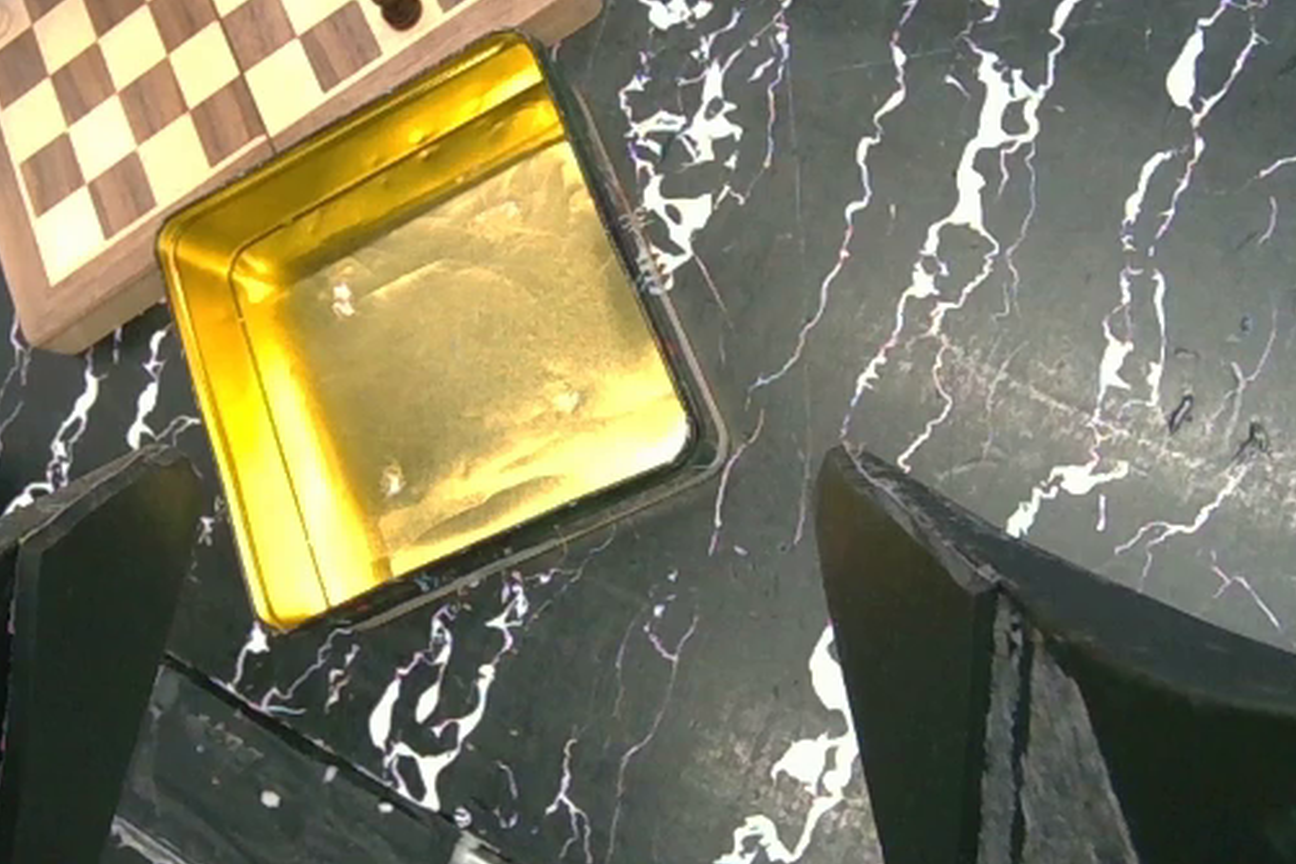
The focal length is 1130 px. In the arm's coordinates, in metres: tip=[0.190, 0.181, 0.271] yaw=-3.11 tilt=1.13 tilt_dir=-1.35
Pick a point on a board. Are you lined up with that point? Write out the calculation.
Board: pixel (200, 42)
Spot straight below the gripper: (804, 546)
Gap right in the image ≈ -0.239 m
Gap up in the image ≈ 0.217 m
Image right, in the arm's axes = (cos(yaw), sin(yaw)) = (cos(-3.11), sin(-3.11)) = (-1.000, -0.032)
Image up, in the arm's axes = (-sin(yaw), cos(yaw)) = (0.032, -1.000)
Move = gap right × image right + gap up × image up = -0.239 × (-1.000, -0.032) + 0.217 × (0.032, -1.000) = (0.246, -0.209) m
New position = tip + move = (0.190, 0.181) + (0.246, -0.209) = (0.436, -0.028) m
Distance to move = √(0.246² + (-0.209)²) = 0.323 m
Lined up (within 0.02 m)? 0.323 ≥ 0.02, so no
